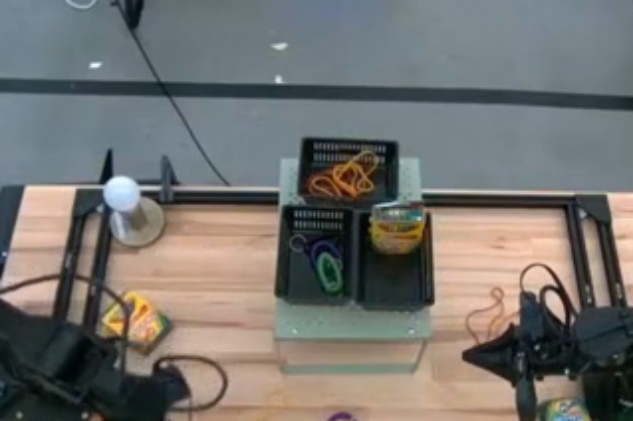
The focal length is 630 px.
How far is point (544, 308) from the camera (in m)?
0.787
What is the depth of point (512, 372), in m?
0.818
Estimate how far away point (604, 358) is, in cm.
73.3
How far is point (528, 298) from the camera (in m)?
0.862
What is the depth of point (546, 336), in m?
0.763
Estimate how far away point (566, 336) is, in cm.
80.6
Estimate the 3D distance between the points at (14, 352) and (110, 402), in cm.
12.1
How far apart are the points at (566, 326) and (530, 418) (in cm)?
12.8
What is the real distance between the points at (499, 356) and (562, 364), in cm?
8.0
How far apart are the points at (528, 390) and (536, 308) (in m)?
0.101
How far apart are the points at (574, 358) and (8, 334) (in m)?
0.677
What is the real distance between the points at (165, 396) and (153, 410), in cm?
8.5
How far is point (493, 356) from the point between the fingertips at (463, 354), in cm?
4.7
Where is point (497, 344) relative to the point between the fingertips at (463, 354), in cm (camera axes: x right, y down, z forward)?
4.1, -1.6, -2.2
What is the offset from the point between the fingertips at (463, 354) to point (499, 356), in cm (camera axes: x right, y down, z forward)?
3.9, -0.1, -3.8
